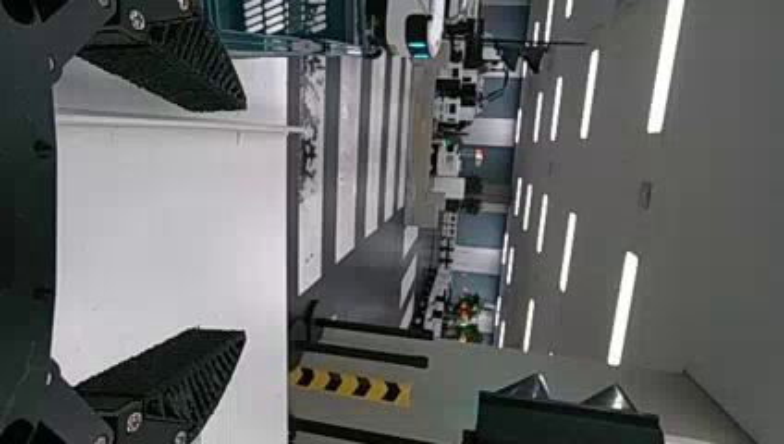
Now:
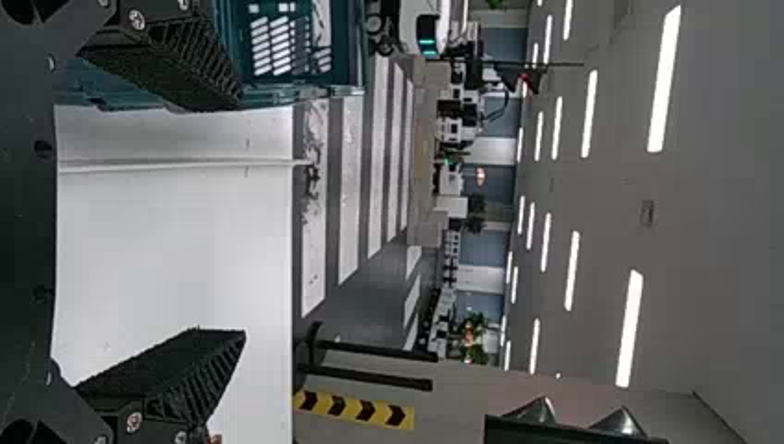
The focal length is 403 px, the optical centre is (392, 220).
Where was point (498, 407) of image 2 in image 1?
[492, 383]
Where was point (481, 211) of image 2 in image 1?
[479, 193]
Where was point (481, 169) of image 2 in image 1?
[479, 150]
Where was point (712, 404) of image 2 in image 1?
[701, 382]
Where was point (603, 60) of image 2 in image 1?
[606, 38]
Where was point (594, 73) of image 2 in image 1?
[596, 52]
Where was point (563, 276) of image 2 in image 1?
[558, 258]
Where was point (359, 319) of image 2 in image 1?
[356, 297]
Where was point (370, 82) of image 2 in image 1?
[367, 57]
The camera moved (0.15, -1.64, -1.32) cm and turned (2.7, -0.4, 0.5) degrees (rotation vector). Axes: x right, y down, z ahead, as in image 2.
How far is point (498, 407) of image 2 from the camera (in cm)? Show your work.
Same point in image 1: (492, 383)
Lens distortion: small
Corrected for the turn = (492, 383) rotated by (-2.7, 0.4, -0.5) degrees = (499, 405)
Shift in y = 405 - 407 = -2 px, too small to triangulate
Depth by eye ≈ 258.0 cm
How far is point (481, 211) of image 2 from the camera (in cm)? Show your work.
Same point in image 1: (479, 193)
Lens distortion: small
Corrected for the turn = (479, 193) rotated by (-2.7, 0.4, -0.5) degrees = (482, 211)
Shift in x = 482 - 481 = 1 px, too small to triangulate
Depth by eye ≈ 1244.4 cm
